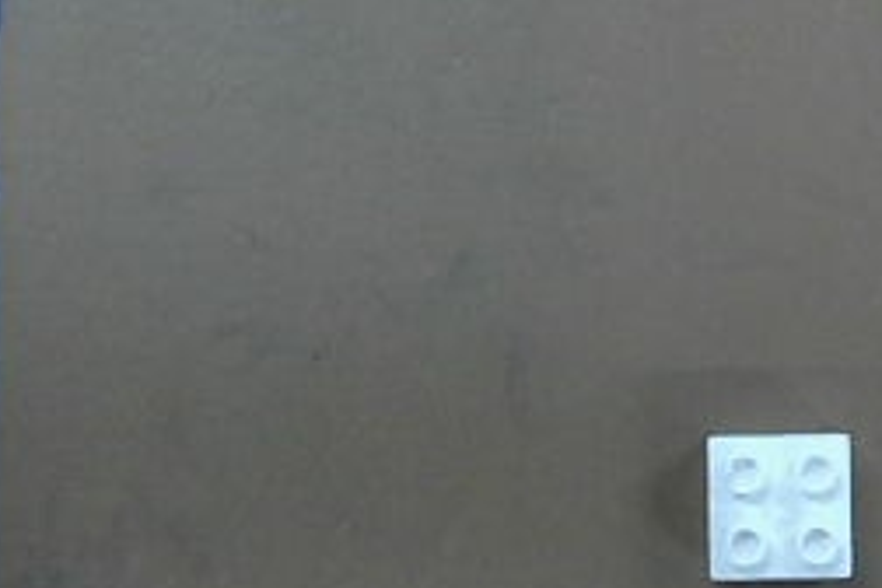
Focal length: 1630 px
Find the true width of the block near x=778, y=491. Report lengths in cm. A rough figure will do.
Answer:
3 cm
